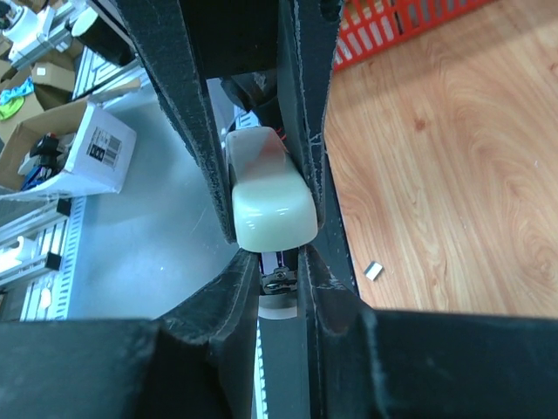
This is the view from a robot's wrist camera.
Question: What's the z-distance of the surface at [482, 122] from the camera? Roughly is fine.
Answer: 40 cm

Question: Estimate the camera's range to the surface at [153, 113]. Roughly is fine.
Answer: 71 cm

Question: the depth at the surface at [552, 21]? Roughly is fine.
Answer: 41 cm

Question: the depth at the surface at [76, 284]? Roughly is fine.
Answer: 61 cm

